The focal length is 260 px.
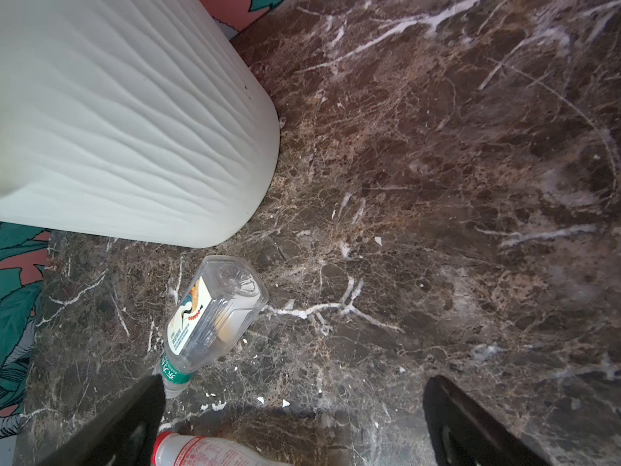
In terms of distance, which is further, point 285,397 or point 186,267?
point 186,267

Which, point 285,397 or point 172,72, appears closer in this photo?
point 172,72

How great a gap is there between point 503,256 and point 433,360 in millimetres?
84

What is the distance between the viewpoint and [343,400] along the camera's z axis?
21.5 cm

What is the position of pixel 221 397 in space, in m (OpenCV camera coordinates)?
(-0.096, 0.165, 0.269)

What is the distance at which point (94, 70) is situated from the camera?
0.448ft

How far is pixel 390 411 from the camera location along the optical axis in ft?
0.651

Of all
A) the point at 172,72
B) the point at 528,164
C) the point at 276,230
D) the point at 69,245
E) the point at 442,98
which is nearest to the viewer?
the point at 172,72

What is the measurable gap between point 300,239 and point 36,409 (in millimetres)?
622

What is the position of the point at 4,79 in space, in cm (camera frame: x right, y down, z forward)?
(-14.0, -6.6, 11.1)

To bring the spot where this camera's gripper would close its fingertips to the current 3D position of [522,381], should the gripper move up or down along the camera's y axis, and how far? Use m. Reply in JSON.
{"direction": "down", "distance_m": 0.034}

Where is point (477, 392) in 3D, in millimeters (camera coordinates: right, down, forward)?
(111, 100, 180)

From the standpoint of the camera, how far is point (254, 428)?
245 mm

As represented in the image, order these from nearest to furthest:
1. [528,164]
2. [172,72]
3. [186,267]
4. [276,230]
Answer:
[172,72] → [528,164] → [276,230] → [186,267]

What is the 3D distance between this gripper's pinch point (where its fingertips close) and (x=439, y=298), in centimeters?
15.0

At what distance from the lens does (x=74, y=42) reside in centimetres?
12.6

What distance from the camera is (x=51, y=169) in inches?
5.67

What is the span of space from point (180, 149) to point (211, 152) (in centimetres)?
2.8

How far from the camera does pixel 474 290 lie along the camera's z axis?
0.193 m

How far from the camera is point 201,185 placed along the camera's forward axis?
8.82 inches

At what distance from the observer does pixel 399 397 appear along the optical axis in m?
0.198

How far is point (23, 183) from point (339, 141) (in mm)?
240

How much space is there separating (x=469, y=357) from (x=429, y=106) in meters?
0.188

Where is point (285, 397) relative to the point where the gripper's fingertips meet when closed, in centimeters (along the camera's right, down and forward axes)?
(-1.6, 9.0, 14.5)

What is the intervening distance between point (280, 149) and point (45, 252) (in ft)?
2.323

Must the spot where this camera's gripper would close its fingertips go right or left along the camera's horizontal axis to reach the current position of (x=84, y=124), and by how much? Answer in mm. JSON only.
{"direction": "left", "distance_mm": 122}

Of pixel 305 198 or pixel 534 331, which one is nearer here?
pixel 534 331
